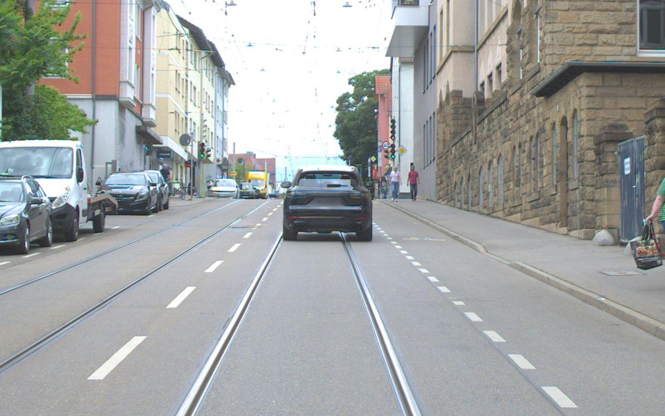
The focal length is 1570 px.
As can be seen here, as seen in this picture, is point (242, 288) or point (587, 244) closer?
point (242, 288)

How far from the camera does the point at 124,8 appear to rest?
73.3m

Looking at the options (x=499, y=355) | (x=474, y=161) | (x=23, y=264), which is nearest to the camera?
(x=499, y=355)

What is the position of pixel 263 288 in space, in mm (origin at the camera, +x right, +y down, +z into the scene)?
(-906, 1046, 20541)

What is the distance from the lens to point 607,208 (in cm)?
3285

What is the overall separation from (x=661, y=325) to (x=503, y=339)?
5.72ft

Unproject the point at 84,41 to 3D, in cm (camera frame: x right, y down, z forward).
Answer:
(-938, -626, 5938)

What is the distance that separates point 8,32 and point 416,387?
38052mm

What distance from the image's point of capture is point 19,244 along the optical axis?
2913cm

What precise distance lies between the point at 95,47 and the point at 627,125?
33.8m

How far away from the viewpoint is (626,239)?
3005cm

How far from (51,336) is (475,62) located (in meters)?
51.2

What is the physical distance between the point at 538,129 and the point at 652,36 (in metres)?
4.87

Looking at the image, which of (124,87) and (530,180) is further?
(124,87)

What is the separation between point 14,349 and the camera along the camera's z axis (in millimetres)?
13539

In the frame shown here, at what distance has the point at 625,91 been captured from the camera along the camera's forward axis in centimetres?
3289

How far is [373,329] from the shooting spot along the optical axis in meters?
15.5

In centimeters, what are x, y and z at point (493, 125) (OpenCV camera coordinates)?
(555, -281, 5395)

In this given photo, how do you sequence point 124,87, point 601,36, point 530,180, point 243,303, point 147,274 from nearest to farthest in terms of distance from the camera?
point 243,303 < point 147,274 < point 601,36 < point 530,180 < point 124,87

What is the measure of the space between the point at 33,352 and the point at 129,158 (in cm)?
5864

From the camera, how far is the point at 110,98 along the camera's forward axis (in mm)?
73196

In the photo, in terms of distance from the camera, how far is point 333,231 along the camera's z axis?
112ft

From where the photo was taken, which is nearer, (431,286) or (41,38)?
(431,286)
